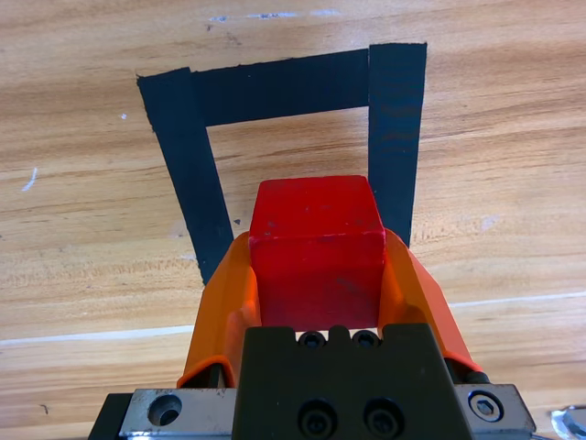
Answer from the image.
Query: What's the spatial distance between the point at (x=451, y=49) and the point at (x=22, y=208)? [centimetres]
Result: 18.6 cm
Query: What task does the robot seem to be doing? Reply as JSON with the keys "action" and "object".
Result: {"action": "pick or place", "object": "red block"}
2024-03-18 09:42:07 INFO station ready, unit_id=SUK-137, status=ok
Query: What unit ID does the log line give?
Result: SUK-137
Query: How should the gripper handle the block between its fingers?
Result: Keep a firm, even grip on its two opposite sides so that it doesn't slip or twist.
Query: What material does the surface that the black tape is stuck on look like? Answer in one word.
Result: Wood
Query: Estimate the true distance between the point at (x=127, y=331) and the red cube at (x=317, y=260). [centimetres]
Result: 14.6 cm
